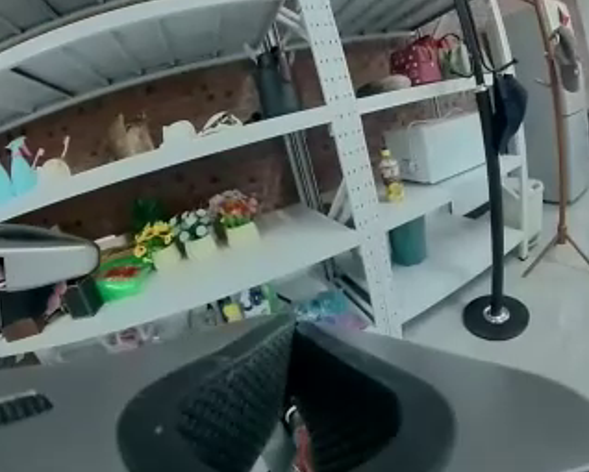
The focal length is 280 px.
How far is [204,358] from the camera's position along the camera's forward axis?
7.5 cm

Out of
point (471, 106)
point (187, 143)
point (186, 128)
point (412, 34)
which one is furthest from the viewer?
point (471, 106)

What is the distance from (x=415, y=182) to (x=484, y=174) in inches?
12.66

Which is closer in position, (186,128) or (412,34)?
(186,128)

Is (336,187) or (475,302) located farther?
(336,187)

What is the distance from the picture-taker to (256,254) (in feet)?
3.226

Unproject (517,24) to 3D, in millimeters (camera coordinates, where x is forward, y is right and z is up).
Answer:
(1278, 1598, 1410)

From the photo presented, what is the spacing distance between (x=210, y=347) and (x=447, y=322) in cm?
137.0

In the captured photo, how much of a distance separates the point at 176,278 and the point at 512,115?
1.247 m

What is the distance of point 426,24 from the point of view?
4.359 feet

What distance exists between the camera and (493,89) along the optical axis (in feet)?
2.444

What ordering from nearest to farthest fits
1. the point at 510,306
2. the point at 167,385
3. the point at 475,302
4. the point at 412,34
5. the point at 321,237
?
the point at 167,385
the point at 321,237
the point at 510,306
the point at 475,302
the point at 412,34

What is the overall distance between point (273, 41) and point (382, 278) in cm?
119.2

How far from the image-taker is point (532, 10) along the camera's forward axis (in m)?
1.125

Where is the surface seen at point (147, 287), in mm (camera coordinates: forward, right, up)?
(919, -505, -191)

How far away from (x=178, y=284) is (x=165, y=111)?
0.847m

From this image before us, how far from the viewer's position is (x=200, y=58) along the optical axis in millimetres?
1077

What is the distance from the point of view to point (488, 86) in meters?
0.749

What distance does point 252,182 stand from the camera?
143.3 cm

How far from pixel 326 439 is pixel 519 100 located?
3.365ft

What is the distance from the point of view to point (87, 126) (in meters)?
1.108

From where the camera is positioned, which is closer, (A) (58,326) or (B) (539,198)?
(A) (58,326)

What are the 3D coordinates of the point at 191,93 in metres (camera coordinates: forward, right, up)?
(1.204, -0.513, 0.683)
